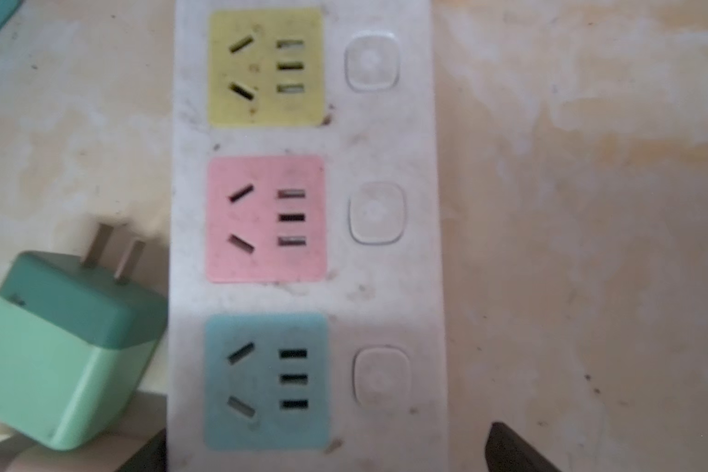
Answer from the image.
**Question:** If a laser pointer's dot moved from the power strip at pixel <307, 410> to the teal cube plug at pixel <73, 329> on a screen displaying this picture, would it travel left or right?
**Answer:** Left.

**Question:** If a sideways scanning beam hits the teal cube plug at pixel <73, 329> after the power strip at pixel <307, 410>, is it travelling toward the left or right?
**Answer:** Left.

